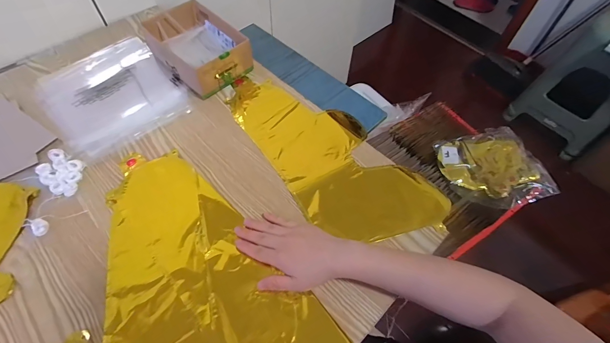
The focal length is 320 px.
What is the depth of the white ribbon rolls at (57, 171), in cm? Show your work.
Edges: (35, 167), (76, 191)
Actual span ≈ 7.3 cm
Apparent span = sqrt((76 - 35)^2 + (191 - 167)^2) = 48 px
Distance from the camera = focal length * actual span / apparent span = 320 * 7.3 / 48 = 48.7 cm
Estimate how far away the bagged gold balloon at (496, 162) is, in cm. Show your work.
Edges: (450, 187), (541, 162)
Actual span ≈ 23.2 cm
Apparent span = sqrt((541 - 450)^2 + (187 - 162)^2) = 94 px
Distance from the camera = focal length * actual span / apparent span = 320 * 23.2 / 94 = 79.0 cm
